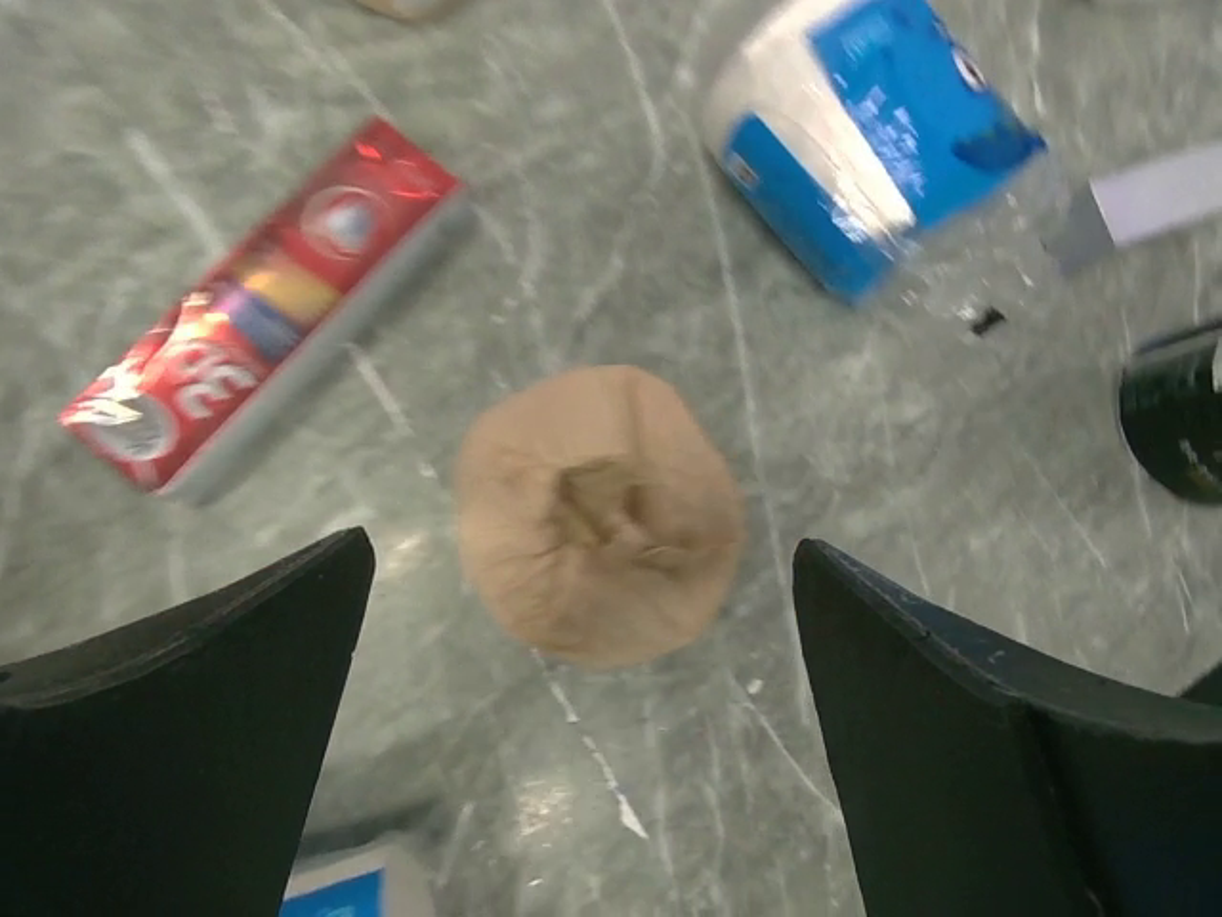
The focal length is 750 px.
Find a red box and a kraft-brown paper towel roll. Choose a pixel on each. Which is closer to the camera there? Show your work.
Red box: pixel (308, 281), depth ≈ 33.5 cm
Kraft-brown paper towel roll: pixel (600, 505), depth ≈ 26.8 cm
Comparison: 26.8 < 33.5
Answer: kraft-brown paper towel roll
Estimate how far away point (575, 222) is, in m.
0.40
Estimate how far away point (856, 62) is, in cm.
30.6
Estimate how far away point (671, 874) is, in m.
0.36
